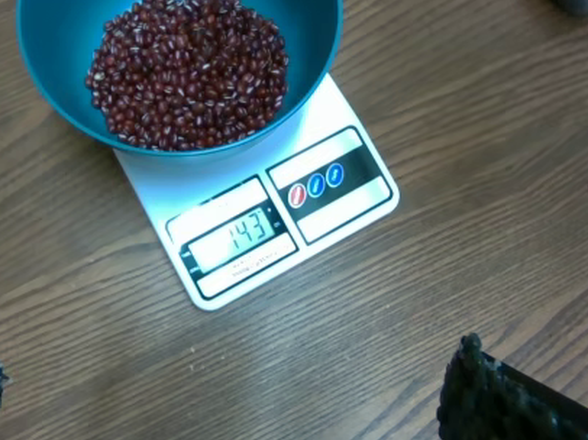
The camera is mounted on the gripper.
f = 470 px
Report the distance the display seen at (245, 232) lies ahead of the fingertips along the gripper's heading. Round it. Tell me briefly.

Still 19 cm.

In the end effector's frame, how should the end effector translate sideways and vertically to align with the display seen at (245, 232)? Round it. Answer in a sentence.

Move the gripper 1 cm to the right and 8 cm down.

